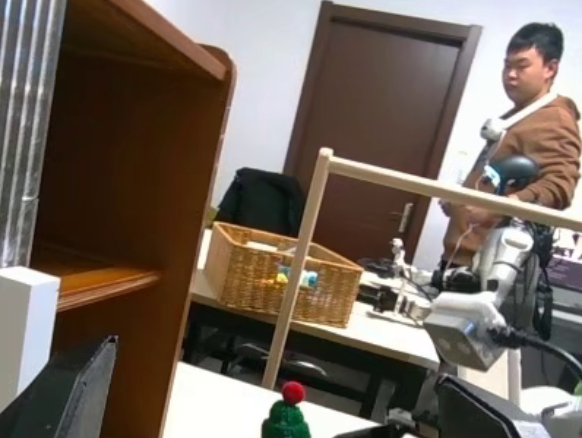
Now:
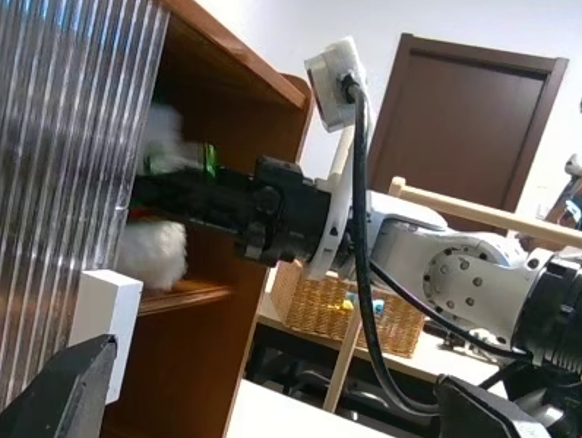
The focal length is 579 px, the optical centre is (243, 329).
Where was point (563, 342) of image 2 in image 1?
moved
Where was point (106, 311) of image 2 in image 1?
[19, 313]
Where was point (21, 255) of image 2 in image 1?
out of view
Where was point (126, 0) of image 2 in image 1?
out of view
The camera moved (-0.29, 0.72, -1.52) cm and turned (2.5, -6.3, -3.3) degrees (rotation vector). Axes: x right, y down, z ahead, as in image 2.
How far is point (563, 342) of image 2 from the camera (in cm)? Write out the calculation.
Same point in image 1: it moved, so can't triangulate
Depth ≈ 30.1 cm
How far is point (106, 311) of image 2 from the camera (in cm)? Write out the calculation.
Same point in image 1: (19, 313)
Lens distortion: small
Without the rotation = (19, 313) rotated by (-2.5, 6.3, 3.3) degrees = (90, 328)
Shift in y = 328 - 311 = 17 px
Pixels from centre = 328 - 329 = -1 px
Depth = (focal length * move down - pixels from centre * move ahead) / shift = (579 * 0.72 - (-1) * (-1.52)) / 17 = (416.88 - 1.52) / 17 = 415.36 / 17 = 24.4 cm
